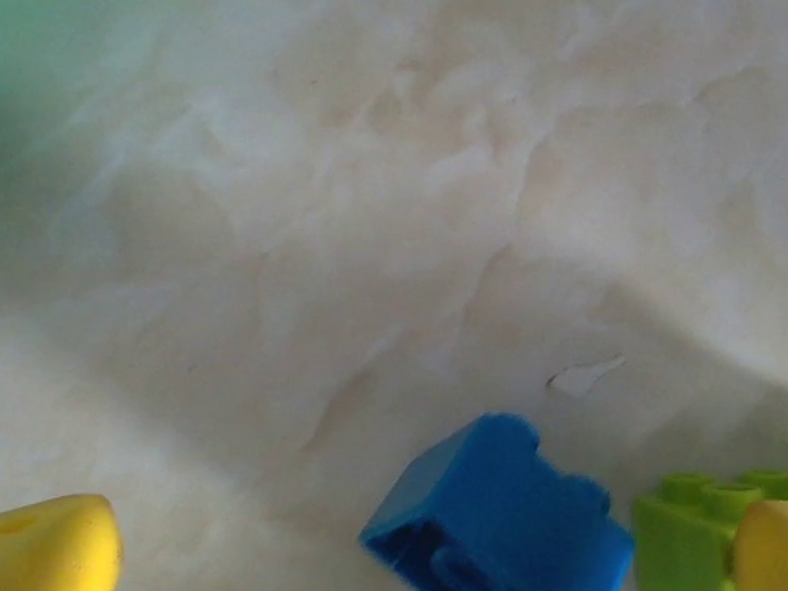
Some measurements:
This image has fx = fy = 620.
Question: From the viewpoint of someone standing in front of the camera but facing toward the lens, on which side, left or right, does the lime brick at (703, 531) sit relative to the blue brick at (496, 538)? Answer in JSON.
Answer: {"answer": "left"}

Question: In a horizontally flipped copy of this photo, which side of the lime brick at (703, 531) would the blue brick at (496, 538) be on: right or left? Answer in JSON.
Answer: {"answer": "right"}

